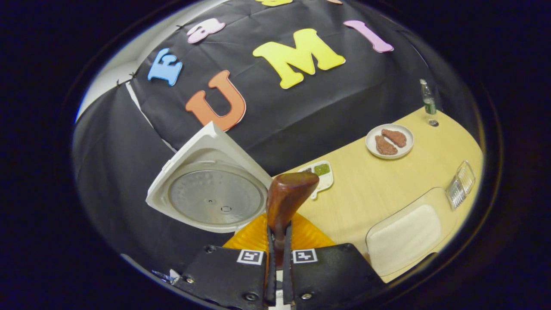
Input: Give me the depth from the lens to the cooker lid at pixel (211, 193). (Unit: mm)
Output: 194 millimeters
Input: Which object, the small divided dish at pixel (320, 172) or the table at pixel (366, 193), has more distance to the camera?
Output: the small divided dish
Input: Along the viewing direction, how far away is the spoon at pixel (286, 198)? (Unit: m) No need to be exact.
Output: 0.08 meters
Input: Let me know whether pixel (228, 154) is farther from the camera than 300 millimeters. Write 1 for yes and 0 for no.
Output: 0
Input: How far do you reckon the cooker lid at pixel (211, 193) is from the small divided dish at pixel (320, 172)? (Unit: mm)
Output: 451 millimeters
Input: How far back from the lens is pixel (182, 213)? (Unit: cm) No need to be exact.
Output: 19 centimeters
